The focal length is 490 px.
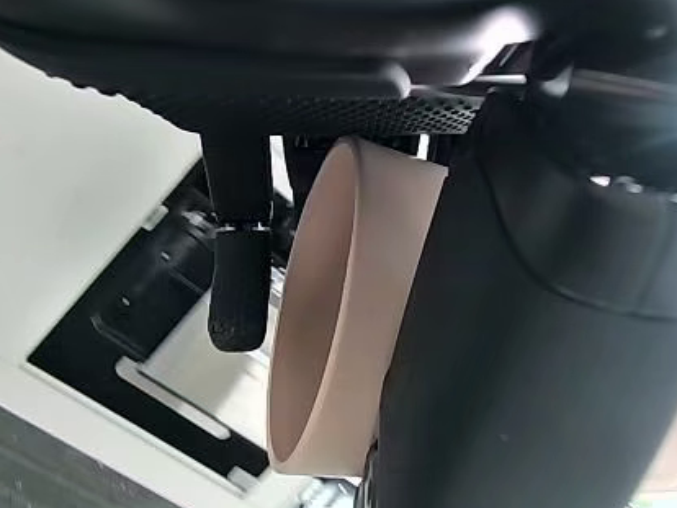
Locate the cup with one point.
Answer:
[339,309]

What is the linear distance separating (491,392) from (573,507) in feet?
0.069

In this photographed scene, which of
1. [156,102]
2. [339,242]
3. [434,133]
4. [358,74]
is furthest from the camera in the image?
[339,242]

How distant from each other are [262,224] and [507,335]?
103mm

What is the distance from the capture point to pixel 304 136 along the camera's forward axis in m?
0.117

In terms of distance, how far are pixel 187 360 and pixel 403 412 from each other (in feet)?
2.541

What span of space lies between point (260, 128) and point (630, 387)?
87 millimetres

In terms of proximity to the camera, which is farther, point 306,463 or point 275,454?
point 275,454

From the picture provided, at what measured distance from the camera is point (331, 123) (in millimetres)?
106

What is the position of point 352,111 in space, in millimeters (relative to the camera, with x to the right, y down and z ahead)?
(3, -29, 100)

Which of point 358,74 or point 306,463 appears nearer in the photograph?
point 358,74

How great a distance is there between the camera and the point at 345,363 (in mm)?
90

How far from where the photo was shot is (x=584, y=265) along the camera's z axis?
2.30 inches

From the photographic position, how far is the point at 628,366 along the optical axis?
2.46 inches

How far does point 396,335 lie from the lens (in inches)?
3.53

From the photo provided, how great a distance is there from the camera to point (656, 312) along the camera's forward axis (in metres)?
0.059

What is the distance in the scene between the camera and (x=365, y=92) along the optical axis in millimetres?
59

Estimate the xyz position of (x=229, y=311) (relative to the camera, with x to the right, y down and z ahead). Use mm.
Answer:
(-32, 17, 149)
